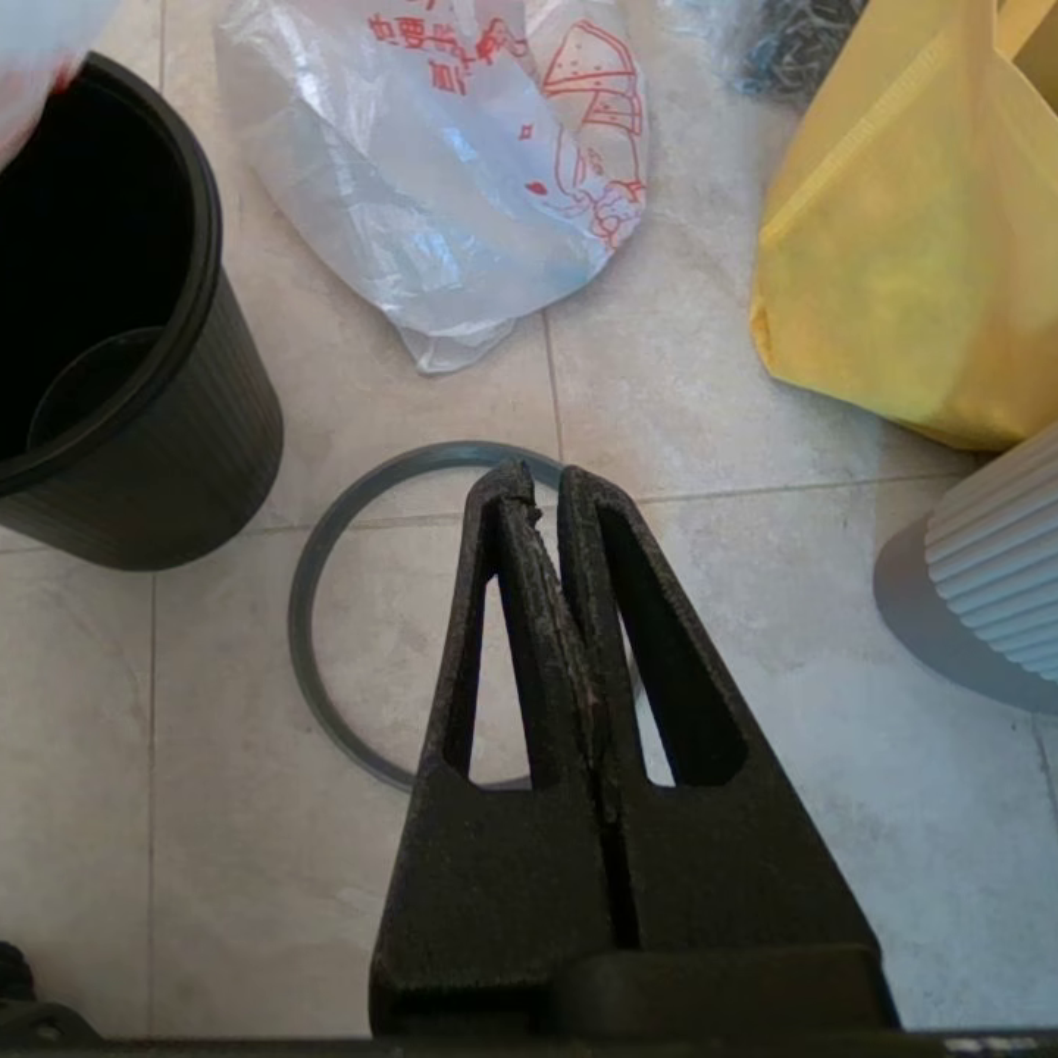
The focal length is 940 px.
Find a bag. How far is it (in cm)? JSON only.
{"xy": [440, 115], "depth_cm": 58.1}
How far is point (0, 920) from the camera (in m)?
0.603
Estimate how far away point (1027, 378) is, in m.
0.503
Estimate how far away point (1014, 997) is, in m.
0.596
